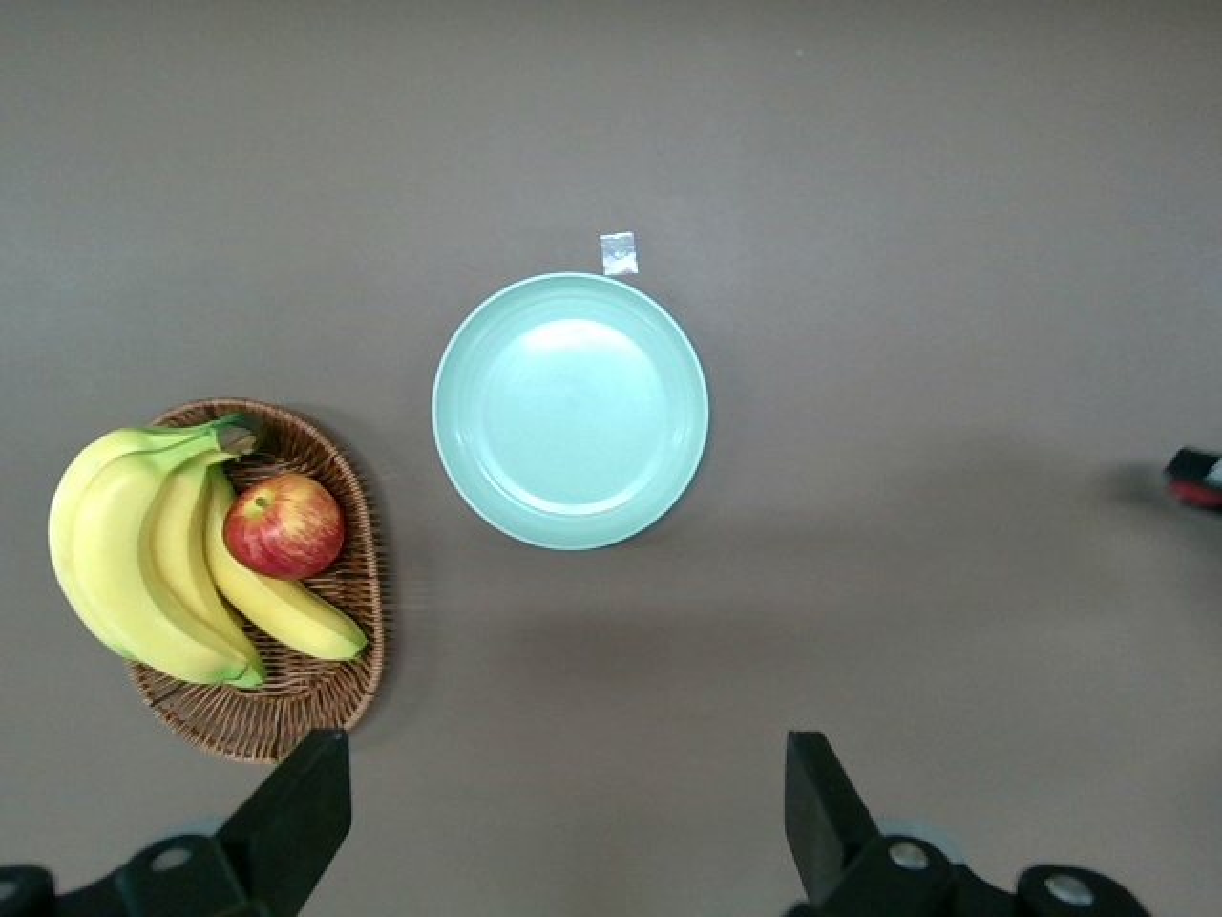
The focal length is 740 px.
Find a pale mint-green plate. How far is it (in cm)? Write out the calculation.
Pixel: (569, 396)
Edges: (569, 274), (569, 549)
Size in pixels = 549 - 274 = 275 px
True size ~ 19.8 cm
Distance = focal length * true size / size in pixels = 740 * 19.8 / 275 = 53.3 cm
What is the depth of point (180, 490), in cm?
49.3
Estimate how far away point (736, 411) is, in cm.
54.7
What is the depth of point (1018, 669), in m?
0.559
